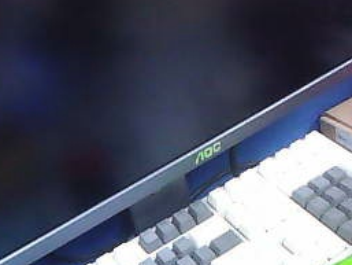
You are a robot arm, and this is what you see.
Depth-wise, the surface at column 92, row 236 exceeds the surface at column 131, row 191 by 0.160 meters.
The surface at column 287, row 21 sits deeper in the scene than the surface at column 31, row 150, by 0.081 meters.
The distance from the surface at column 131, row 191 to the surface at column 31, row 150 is 0.090 meters.
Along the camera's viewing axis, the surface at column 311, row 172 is 0.620 meters out.
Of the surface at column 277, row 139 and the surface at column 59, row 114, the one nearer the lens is the surface at column 59, row 114.
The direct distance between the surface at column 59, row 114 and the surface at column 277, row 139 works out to 0.383 meters.
